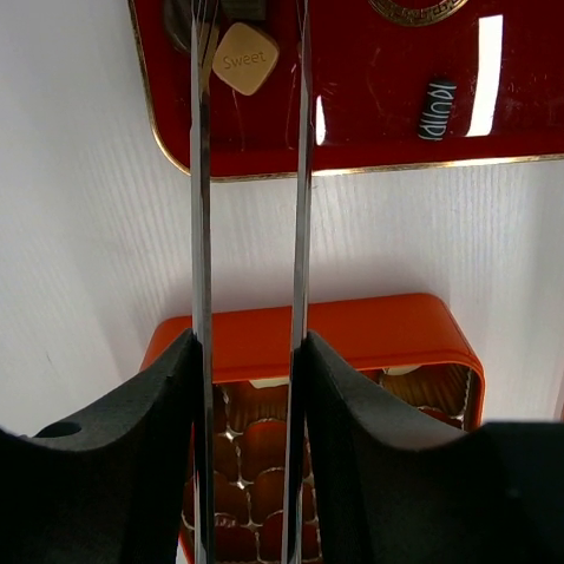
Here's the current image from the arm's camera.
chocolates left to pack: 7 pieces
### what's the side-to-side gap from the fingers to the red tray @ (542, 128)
13.8 cm right

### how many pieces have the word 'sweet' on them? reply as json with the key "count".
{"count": 1}

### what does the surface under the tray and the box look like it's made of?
it looks like pale wood or a wood-effect laminate with a faint grain.

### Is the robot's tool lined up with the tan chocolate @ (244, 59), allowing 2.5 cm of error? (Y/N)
N

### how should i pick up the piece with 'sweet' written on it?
grip it gently by its sides so it doesn't crack or get its lettering smudged.

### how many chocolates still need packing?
7 pieces

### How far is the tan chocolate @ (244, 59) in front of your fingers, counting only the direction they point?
11.8 cm

